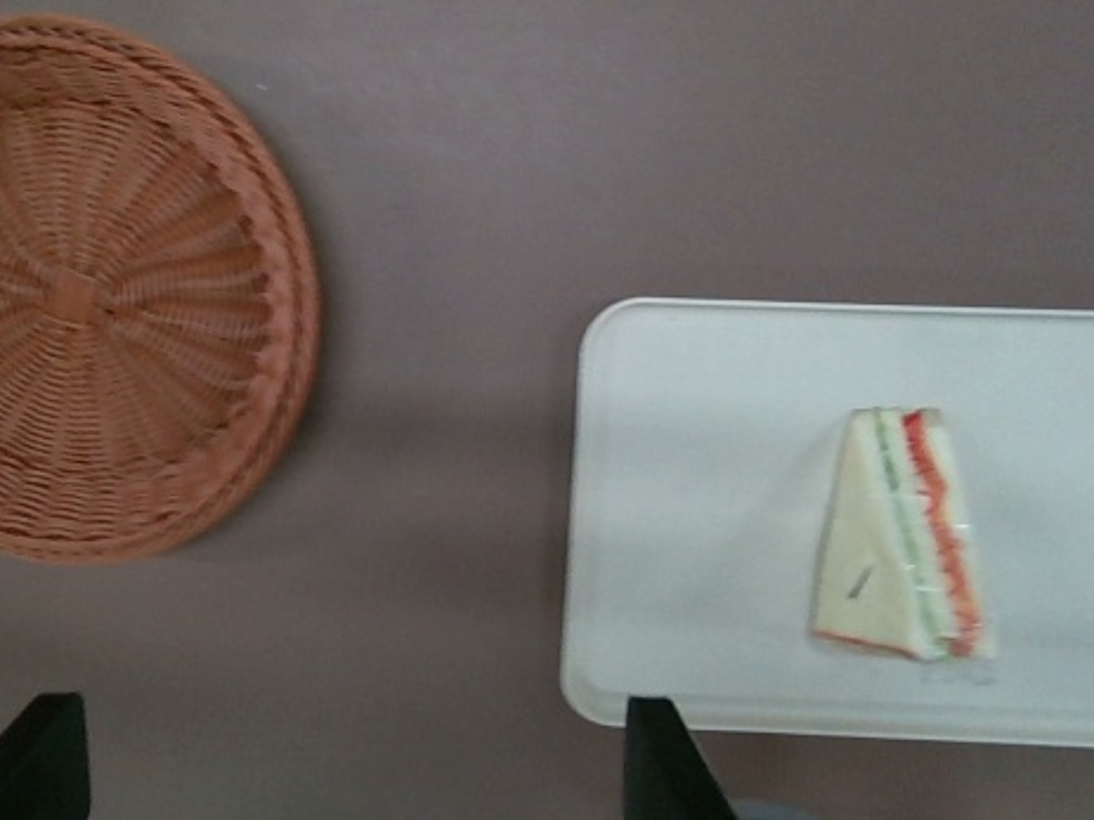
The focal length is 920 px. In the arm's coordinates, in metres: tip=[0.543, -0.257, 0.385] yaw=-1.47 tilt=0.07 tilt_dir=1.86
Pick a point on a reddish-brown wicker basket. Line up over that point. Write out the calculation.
Reddish-brown wicker basket: at (46, 284)
Spot straight below the gripper: (451, 383)
Error right in the image ≈ -0.234 m
Error up in the image ≈ 0.061 m
Image right, in the arm's axes = (cos(yaw), sin(yaw)) = (cos(-1.47), sin(-1.47)) = (0.101, -0.995)
Image up, in the arm's axes = (-sin(yaw), cos(yaw)) = (0.995, 0.101)
Move = error right * image right + error up * image up = -0.234 * (0.101, -0.995) + 0.061 * (0.995, 0.101) = (0.037, 0.239) m
New position = tip + move = (0.543, -0.257) + (0.037, 0.239) = (0.580, -0.018) m
Distance to move = sqrt(0.037^2 + 0.239^2) = 0.242 m
Lined up before the move (within 0.02 m)? 0.242 >= 0.02, so no
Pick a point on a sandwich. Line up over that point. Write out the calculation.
Sandwich: at (903, 539)
Spot straight below the gripper: (451, 383)
Error right in the image ≈ 0.241 m
Error up in the image ≈ -0.076 m
Image right, in the arm's axes = (cos(yaw), sin(yaw)) = (cos(-1.47), sin(-1.47)) = (0.101, -0.995)
Image up, in the arm's axes = (-sin(yaw), cos(yaw)) = (0.995, 0.101)
Move = error right * image right + error up * image up = 0.241 * (0.101, -0.995) + (-0.076) * (0.995, 0.101) = (-0.051, -0.247) m
New position = tip + move = (0.543, -0.257) + (-0.051, -0.247) = (0.492, -0.504) m
Distance to move = sqrt((-0.051)^2 + (-0.247)^2) = 0.252 m
Lined up before the move (within 0.02 m)? 0.252 >= 0.02, so no
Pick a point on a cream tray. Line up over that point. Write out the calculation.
Cream tray: at (710, 544)
Spot straight below the gripper: (451, 383)
Error right in the image ≈ 0.155 m
Error up in the image ≈ -0.099 m
Image right, in the arm's axes = (cos(yaw), sin(yaw)) = (cos(-1.47), sin(-1.47)) = (0.101, -0.995)
Image up, in the arm's axes = (-sin(yaw), cos(yaw)) = (0.995, 0.101)
Move = error right * image right + error up * image up = 0.155 * (0.101, -0.995) + (-0.099) * (0.995, 0.101) = (-0.083, -0.164) m
New position = tip + move = (0.543, -0.257) + (-0.083, -0.164) = (0.460, -0.421) m
Distance to move = sqrt((-0.083)^2 + (-0.164)^2) = 0.184 m
Lined up before the move (within 0.02 m)? 0.184 >= 0.02, so no
